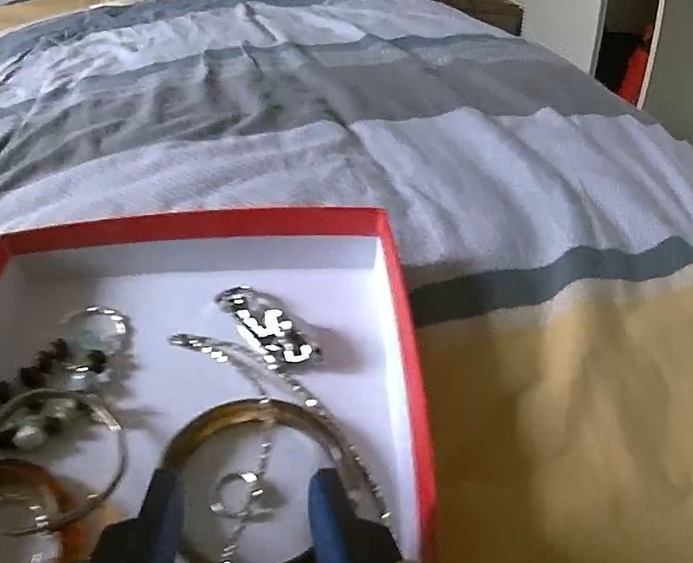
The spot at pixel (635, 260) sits 26 cm from the camera.
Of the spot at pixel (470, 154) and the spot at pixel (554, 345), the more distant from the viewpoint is the spot at pixel (470, 154).
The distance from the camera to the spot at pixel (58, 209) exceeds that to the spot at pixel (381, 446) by 11 cm.
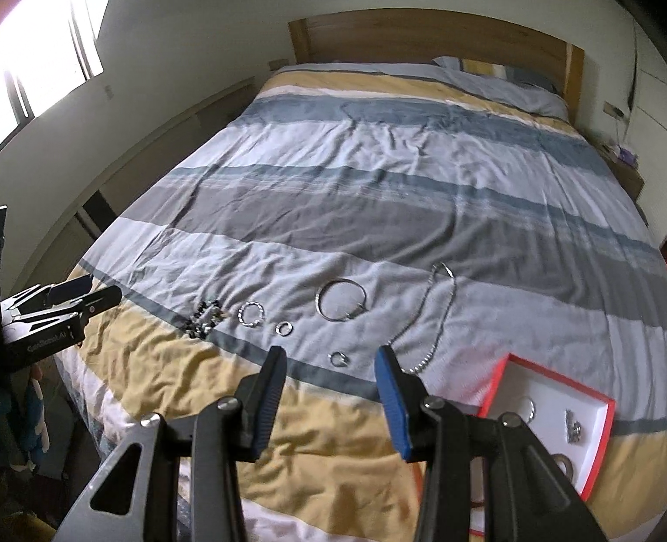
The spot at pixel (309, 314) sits 37 cm from the camera.
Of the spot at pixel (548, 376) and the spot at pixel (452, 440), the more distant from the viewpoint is the spot at pixel (548, 376).
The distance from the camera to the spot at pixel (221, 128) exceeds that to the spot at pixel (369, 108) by 72 cm.
